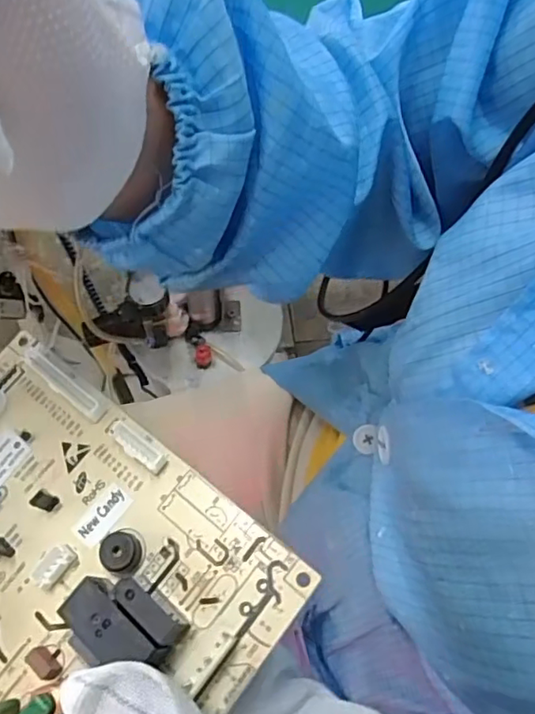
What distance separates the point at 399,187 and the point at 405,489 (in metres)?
0.14

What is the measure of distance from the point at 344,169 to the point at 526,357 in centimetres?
9.2

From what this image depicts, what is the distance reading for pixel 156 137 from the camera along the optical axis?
174 mm

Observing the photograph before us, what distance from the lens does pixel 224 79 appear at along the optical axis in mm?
171

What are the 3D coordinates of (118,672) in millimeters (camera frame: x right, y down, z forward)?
(-37, 78, 145)

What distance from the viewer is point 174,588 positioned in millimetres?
176

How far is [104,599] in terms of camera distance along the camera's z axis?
16.1 cm

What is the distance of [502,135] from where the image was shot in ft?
0.84

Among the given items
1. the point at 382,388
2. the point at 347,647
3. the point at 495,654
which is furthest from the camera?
the point at 382,388

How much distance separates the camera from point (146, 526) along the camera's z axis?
0.603ft

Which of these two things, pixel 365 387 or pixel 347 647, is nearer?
pixel 347 647

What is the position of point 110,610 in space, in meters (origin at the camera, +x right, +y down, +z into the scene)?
(-0.044, 0.069, 0.160)

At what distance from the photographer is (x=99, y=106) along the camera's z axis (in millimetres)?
141

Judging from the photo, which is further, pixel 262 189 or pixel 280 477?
pixel 280 477

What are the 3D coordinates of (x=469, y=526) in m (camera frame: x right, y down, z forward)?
(0.071, 0.060, 0.214)

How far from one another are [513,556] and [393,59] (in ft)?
0.67

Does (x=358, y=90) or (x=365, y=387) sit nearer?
(x=358, y=90)

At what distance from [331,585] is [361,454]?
0.09m

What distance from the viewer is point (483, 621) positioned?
0.692 feet

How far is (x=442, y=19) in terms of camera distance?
0.25m

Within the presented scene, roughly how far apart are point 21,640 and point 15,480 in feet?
0.16

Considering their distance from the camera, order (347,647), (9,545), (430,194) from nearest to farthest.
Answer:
1. (9,545)
2. (430,194)
3. (347,647)

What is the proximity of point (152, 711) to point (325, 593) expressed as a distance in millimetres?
262
